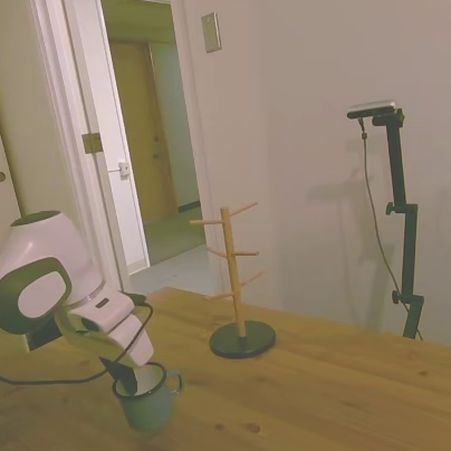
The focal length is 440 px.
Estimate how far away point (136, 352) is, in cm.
64.3
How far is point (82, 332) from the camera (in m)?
0.670
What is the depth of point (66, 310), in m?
0.637
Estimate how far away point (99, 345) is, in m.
0.688
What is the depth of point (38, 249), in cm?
58.3
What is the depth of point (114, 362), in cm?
70.9
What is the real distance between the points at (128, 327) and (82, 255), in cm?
12.6
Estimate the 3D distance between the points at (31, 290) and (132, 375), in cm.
26.9
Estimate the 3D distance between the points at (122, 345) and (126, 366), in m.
0.120
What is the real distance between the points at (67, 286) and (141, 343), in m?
0.138
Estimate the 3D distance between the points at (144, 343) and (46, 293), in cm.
16.4
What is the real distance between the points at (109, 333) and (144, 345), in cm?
5.7
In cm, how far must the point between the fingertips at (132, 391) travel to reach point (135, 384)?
1.7
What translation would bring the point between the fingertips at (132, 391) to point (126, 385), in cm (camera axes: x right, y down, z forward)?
-0.4, -1.8, -2.4
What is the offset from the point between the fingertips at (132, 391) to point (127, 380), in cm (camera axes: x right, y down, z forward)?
-0.2, -2.8, -2.5
